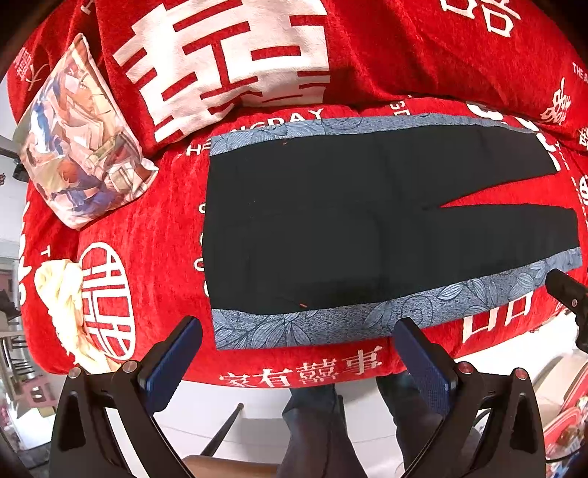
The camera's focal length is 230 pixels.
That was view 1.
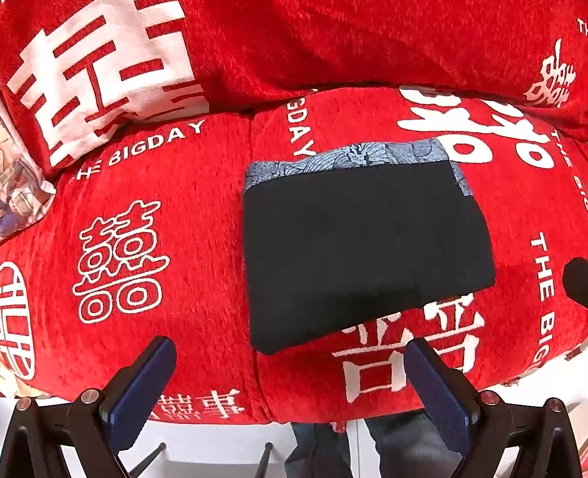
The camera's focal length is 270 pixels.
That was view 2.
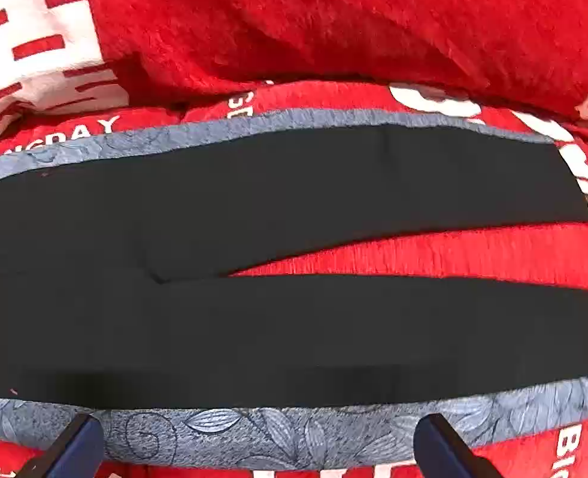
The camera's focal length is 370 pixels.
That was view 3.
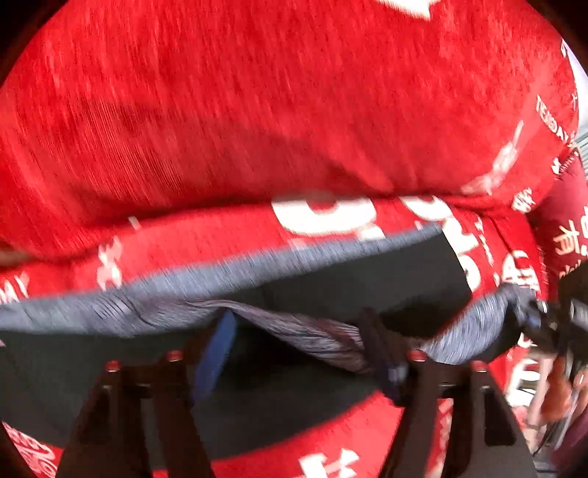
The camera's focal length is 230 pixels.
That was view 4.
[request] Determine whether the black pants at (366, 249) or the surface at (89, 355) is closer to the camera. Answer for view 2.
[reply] the black pants at (366, 249)
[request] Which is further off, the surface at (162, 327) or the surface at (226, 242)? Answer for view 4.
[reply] the surface at (226, 242)
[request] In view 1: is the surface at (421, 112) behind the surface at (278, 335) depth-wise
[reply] yes
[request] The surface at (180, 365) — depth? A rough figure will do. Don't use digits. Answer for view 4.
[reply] sixty-eight millimetres
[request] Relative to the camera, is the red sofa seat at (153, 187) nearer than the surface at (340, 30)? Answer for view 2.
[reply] no
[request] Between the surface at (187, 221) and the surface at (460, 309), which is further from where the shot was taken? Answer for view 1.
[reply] the surface at (187, 221)
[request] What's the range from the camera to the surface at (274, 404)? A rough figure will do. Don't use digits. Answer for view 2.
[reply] three hundred twenty-five millimetres
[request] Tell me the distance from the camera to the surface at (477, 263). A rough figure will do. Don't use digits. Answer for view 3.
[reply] three hundred forty-eight millimetres
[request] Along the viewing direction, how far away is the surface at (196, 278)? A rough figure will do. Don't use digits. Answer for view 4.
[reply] two hundred millimetres
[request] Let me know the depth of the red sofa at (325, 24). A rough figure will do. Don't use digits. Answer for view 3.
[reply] three hundred fifty-six millimetres
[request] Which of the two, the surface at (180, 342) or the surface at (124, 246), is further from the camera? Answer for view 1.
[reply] the surface at (124, 246)
